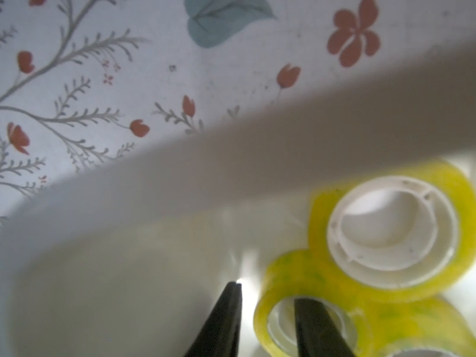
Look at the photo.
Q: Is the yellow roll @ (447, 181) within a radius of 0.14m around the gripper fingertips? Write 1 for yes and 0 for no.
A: 1
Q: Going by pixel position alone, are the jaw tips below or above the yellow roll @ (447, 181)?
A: below
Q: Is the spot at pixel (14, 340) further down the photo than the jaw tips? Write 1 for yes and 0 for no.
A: 1
